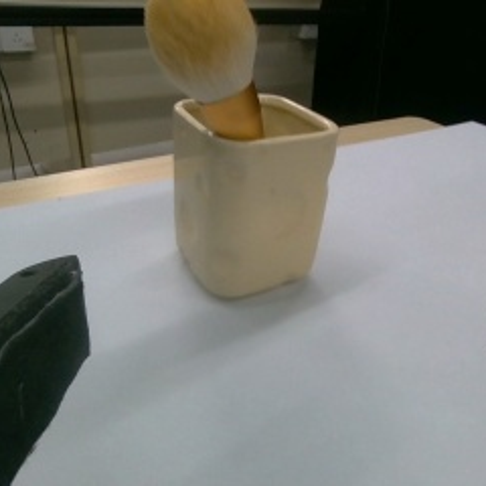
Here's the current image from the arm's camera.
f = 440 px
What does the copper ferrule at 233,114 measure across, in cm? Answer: I'd put it at 2.8 centimetres.
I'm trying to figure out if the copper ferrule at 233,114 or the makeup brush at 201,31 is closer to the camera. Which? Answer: The makeup brush is closer.
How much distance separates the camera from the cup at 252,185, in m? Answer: I'd say 0.237 metres.
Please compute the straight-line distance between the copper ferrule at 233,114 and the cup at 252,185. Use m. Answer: roughly 0.039 metres
